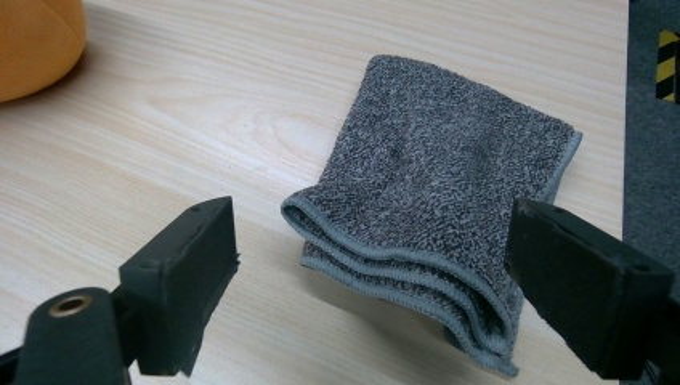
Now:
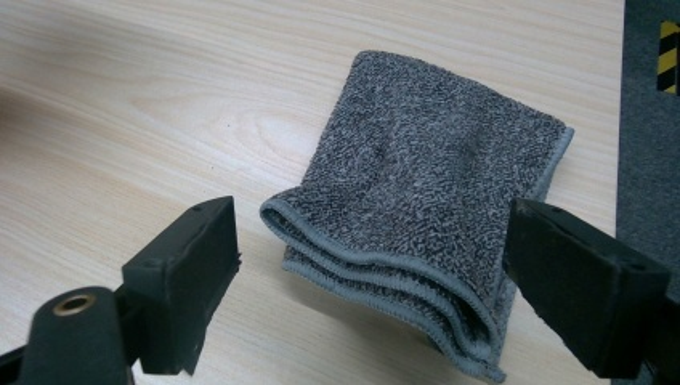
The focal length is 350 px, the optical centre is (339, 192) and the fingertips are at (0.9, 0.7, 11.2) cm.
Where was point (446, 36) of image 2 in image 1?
[456, 41]
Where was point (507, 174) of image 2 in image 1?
[518, 175]
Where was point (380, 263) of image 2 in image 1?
[400, 259]
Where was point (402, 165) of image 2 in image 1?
[419, 165]
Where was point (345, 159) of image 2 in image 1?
[361, 159]
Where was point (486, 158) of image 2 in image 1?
[498, 159]
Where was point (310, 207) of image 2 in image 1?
[330, 205]
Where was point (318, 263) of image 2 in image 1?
[337, 259]
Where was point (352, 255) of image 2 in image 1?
[370, 251]
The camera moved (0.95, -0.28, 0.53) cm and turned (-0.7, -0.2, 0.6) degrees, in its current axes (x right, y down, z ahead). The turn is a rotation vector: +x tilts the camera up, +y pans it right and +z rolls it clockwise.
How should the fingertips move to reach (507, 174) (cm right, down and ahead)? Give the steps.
In image 1: (518, 175)
Lens distortion: small, but the parallax is too slight for a reliable depth
Depth by eye: about 17.6 cm
Right of the camera = (x - centre x) * depth / focal length = (507 - 339) * 17.6 / 350 = 8.4 cm
Down from the camera = (y - centre y) * depth / focal length = (174 - 192) * 17.6 / 350 = -0.9 cm
From the fingertips = (right, down, depth) - fingertips = (8.4, -0.9, 17.6) - (0.9, 0.7, 11.2) = (7.5, -1.6, 6.4) cm
If I closed now, would that point be between the fingertips? no
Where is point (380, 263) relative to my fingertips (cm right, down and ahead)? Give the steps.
In image 1: (400, 259)
Lens distortion: small
Corrected for the turn = (400, 259) rotated by (0.7, 0.2, -0.6) degrees = (402, 254)
Parallax in x = 402 - 380 = 22 px
Pixels from centre = 402 - 339 = 63 px
Depth = (focal length * move right - pixels from centre * move ahead) / parallax = (350 * 0.95 - 63 * 0.53) / 22 = (332.5 - 33.39) / 22 = 299.11 / 22 = 13.6 cm
Right of the camera = (x - centre x) * depth / focal length = (380 - 339) * 13.6 / 350 = 1.6 cm
Down from the camera = (y - centre y) * depth / focal length = (263 - 192) * 13.6 / 350 = 2.8 cm
From the fingertips = (right, down, depth) - fingertips = (1.6, 2.8, 13.6) - (0.9, 0.7, 11.2) = (0.7, 2.1, 2.4) cm
If I closed now, would that point be between the fingertips? no
